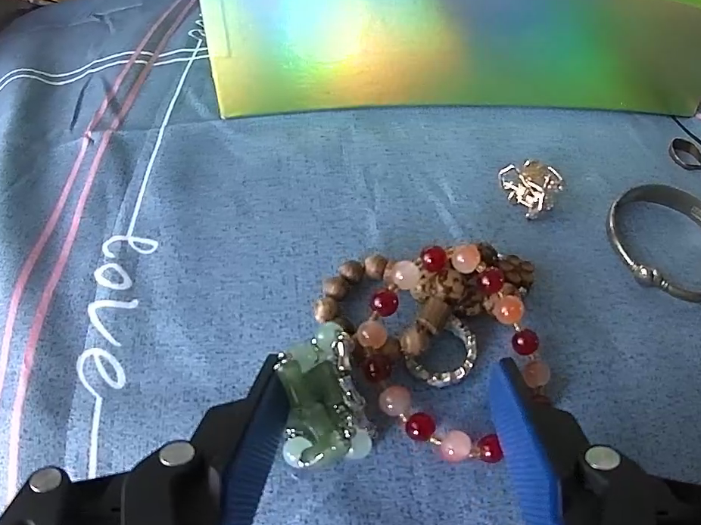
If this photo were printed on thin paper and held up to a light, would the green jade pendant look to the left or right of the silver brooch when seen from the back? right
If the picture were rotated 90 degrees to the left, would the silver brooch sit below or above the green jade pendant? above
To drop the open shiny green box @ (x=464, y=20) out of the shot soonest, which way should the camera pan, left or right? left
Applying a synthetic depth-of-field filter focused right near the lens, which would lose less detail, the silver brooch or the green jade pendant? the green jade pendant
